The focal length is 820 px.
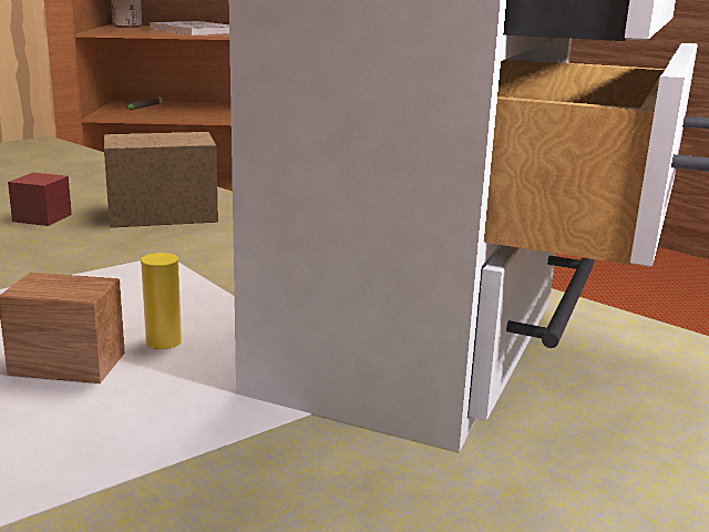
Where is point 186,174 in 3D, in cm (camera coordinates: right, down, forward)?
(-19.8, -10.8, 95.5)

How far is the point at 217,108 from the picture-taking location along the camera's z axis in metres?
2.16

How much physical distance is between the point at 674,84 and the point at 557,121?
0.205 feet

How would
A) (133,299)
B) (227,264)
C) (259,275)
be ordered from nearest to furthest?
(259,275)
(133,299)
(227,264)

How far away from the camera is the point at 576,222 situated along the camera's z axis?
1.580ft

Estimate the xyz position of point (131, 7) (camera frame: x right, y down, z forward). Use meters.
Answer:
(-0.575, -0.667, 2.077)

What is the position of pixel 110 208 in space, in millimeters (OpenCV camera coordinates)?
(-286, -67, 944)

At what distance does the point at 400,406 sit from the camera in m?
0.54

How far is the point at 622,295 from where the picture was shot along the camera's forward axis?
2.65 metres

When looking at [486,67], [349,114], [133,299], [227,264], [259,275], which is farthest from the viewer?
[227,264]

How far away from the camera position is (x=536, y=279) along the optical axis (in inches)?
25.39

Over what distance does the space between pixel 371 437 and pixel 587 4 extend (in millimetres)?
297

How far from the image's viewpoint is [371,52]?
0.47 metres

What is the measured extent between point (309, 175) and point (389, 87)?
7.8 cm

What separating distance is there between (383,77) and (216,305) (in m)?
0.34

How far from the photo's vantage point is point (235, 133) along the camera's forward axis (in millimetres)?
526

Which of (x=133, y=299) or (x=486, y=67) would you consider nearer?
(x=486, y=67)

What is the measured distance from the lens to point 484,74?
45.3 centimetres

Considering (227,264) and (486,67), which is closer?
(486,67)

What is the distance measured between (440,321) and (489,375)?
5.3 cm

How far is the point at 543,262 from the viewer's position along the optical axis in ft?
2.17

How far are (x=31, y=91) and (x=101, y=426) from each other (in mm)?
1019
